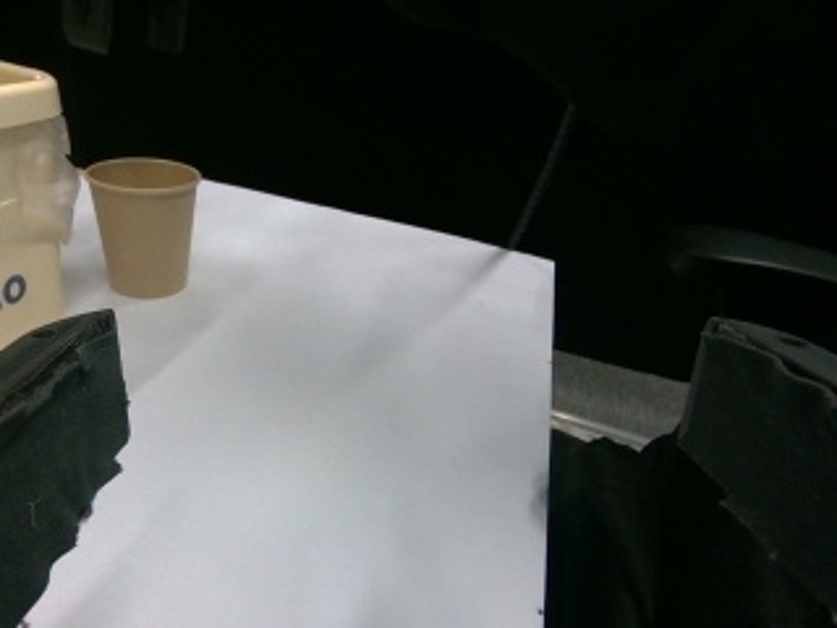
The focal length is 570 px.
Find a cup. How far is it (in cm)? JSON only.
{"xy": [145, 255], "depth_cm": 37.7}
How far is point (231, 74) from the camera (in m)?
0.867
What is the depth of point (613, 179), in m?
0.785
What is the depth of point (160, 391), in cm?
31.0
